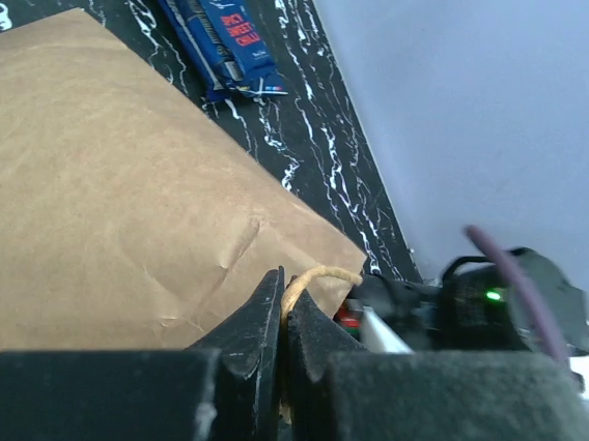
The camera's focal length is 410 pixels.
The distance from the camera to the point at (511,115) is 644 mm.
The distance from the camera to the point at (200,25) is 512 mm.
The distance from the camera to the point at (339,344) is 82 mm.
